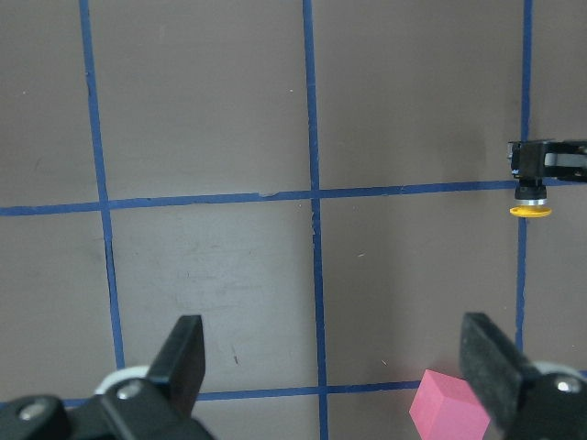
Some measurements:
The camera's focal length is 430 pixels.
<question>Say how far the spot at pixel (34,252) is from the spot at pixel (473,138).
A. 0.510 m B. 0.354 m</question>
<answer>A.</answer>
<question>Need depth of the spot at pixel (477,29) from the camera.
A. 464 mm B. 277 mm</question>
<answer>A.</answer>
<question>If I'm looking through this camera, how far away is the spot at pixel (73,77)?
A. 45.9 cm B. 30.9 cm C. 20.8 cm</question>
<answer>A.</answer>
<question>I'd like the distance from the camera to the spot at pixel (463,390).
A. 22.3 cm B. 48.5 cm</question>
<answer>B.</answer>
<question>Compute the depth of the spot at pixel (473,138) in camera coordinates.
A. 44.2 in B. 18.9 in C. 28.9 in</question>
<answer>B.</answer>
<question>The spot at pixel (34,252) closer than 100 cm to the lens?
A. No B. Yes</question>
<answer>B.</answer>
